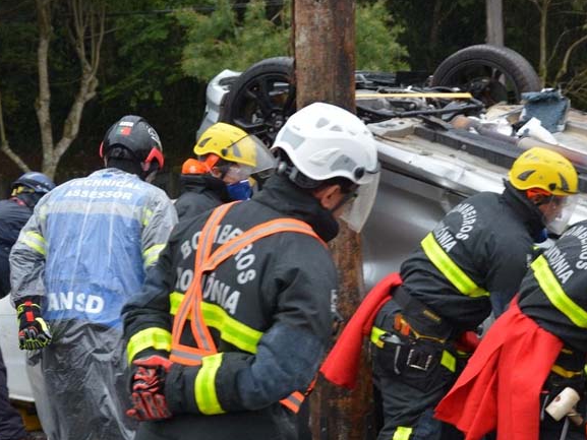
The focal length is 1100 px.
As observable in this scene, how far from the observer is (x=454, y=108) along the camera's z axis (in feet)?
20.5

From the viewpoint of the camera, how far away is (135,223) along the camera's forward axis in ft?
15.1

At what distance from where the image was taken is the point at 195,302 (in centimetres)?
295

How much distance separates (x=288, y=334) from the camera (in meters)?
2.76

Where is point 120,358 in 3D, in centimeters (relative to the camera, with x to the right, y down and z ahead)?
(-71, 57, 458)

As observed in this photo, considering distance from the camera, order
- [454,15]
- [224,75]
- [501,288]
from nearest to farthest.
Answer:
1. [501,288]
2. [224,75]
3. [454,15]

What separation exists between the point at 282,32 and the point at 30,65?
7.91 meters

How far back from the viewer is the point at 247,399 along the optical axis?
9.03 feet

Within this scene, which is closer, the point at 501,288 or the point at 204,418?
the point at 204,418

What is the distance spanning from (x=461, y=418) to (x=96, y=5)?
17936 mm

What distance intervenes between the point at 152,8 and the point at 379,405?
58.1ft

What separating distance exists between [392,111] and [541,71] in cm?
1665

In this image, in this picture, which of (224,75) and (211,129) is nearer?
(211,129)

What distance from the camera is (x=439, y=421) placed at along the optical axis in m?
4.46

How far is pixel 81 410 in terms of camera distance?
4630mm

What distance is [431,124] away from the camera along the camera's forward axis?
5776 mm

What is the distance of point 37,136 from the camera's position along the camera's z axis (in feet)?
84.6

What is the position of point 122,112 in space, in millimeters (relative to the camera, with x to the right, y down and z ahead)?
(-3920, -2474, 25396)

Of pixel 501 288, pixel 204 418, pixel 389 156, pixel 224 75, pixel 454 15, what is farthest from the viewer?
pixel 454 15

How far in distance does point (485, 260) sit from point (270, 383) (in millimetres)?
1838

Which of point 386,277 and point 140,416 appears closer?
point 140,416

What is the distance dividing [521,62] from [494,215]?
2.87 metres

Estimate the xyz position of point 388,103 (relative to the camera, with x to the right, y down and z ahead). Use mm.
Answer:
(537, -664, 6245)
